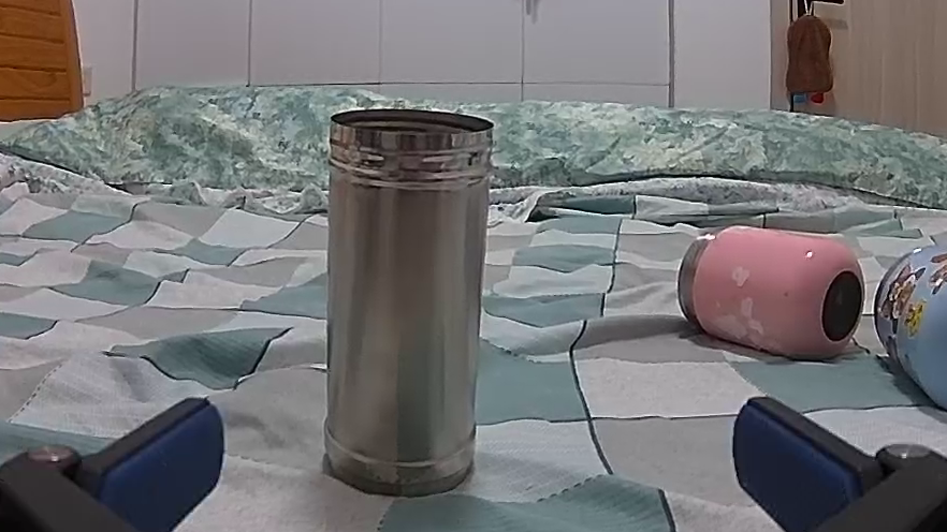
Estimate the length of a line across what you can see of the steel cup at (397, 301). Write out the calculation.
Physical size ~ 5.9 cm
Edges: (327, 299), (480, 305)
Size in pixels = sqrt((480 - 327)**2 + (305 - 299)**2) = 153 px
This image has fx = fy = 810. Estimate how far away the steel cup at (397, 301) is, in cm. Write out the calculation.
Distance from the camera = focal length * physical size / size in pixels = 810 * 5.9 / 153 = 31.2 cm
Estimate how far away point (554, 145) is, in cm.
121.1
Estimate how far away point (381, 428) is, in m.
0.305
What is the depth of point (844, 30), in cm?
224.3
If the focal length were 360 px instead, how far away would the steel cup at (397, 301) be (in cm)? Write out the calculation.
Distance from the camera = focal length * physical size / size in pixels = 360 * 5.9 / 153 = 13.9 cm
